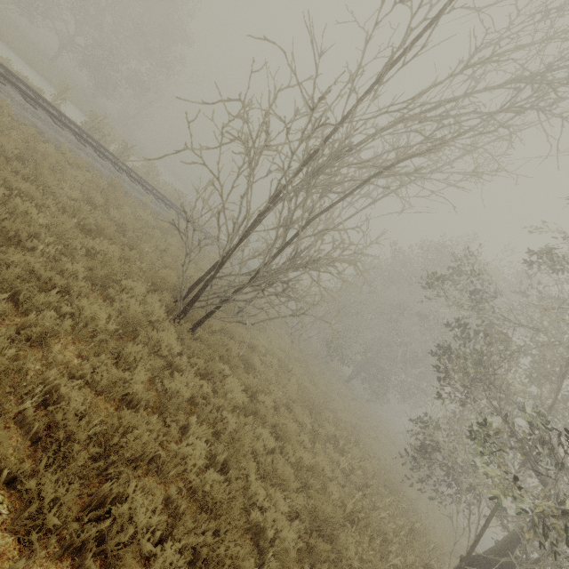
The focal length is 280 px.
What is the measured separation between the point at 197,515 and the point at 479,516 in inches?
331

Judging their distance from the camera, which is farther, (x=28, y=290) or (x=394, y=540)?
(x=394, y=540)

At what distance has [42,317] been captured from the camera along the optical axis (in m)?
3.91

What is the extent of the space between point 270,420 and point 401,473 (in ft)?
44.6

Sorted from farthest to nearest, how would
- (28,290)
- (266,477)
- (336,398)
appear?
(336,398) > (266,477) > (28,290)

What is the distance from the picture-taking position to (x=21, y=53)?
65.7 feet

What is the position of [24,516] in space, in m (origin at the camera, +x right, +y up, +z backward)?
(-2.22, -1.98, -2.43)

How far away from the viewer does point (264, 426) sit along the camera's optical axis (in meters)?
7.06

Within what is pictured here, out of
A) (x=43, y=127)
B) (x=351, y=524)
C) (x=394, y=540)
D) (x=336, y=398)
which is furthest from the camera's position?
(x=336, y=398)

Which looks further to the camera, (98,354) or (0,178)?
(0,178)

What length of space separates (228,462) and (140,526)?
2.47 meters

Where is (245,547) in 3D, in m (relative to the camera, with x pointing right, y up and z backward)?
(-0.49, -3.34, -3.62)

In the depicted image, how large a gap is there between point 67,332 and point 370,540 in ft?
25.5

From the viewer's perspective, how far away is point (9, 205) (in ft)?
17.6

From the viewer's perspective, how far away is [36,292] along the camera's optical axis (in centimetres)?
430

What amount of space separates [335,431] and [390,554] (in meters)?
4.10

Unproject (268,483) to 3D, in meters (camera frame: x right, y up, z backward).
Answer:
(-0.30, -3.80, -5.44)

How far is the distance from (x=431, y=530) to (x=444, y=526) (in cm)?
453

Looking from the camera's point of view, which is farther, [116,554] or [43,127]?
[43,127]

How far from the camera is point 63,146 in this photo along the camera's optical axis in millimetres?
9656

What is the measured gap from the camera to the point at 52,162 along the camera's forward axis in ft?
27.2

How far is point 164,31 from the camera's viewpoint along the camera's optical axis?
1119 inches

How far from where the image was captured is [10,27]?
22891 millimetres
